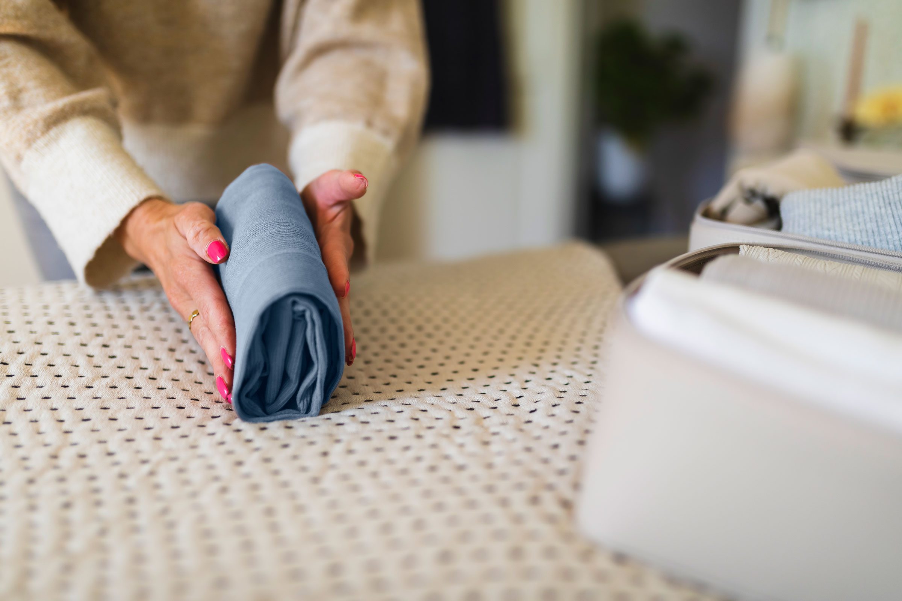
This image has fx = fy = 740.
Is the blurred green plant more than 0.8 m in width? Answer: No
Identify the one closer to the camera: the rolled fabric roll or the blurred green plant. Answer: rolled fabric roll
